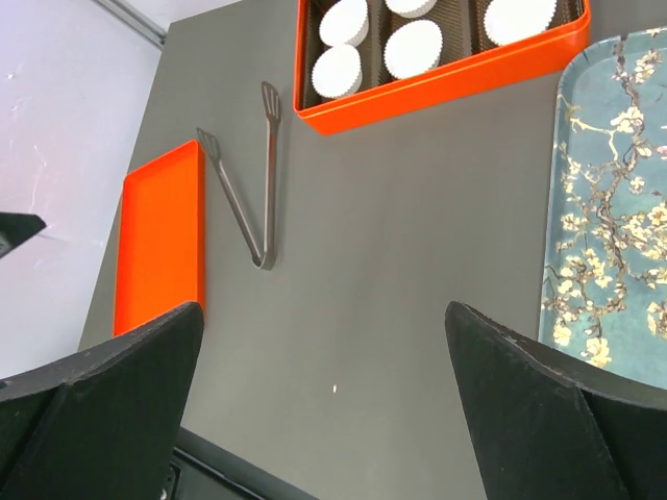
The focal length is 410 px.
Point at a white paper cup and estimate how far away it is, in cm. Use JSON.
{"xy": [337, 72], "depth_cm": 51.8}
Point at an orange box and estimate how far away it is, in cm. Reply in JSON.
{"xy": [161, 242], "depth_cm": 67.9}
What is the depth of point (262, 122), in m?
0.62
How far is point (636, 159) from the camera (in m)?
0.35
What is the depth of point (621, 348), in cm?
33.1
